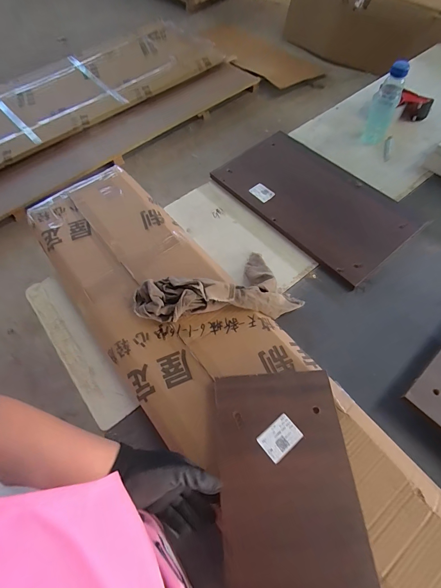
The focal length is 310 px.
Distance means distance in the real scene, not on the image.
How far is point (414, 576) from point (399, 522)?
0.181 feet

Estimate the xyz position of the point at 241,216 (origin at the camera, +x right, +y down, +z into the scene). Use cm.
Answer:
(5.3, -19.9, 78.8)

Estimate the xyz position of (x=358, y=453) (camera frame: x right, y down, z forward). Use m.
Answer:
(0.209, 0.241, 0.465)

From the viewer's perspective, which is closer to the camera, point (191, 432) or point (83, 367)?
point (191, 432)

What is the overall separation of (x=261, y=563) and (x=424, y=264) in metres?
0.641

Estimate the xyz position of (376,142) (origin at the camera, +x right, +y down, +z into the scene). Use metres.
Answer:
(0.468, -0.455, 0.921)

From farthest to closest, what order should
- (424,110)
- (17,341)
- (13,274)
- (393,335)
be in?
(13,274)
(17,341)
(424,110)
(393,335)

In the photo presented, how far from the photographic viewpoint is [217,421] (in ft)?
1.560

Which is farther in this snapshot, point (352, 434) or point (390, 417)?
point (390, 417)

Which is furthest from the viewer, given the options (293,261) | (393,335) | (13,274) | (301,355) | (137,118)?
(137,118)

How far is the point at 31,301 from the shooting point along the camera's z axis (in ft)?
2.264

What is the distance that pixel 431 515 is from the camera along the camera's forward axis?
0.422m

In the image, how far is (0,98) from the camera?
6.662 feet

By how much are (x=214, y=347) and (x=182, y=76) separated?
263.3 centimetres

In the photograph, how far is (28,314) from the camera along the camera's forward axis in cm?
147.5

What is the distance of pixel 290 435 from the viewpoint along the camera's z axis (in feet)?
1.508

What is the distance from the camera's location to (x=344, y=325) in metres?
0.642

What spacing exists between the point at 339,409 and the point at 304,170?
64.7cm

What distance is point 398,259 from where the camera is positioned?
0.690m

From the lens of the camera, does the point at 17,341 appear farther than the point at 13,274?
No

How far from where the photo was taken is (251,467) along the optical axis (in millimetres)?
441

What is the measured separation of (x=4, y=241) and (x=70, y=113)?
0.965 metres

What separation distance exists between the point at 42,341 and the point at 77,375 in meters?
0.959
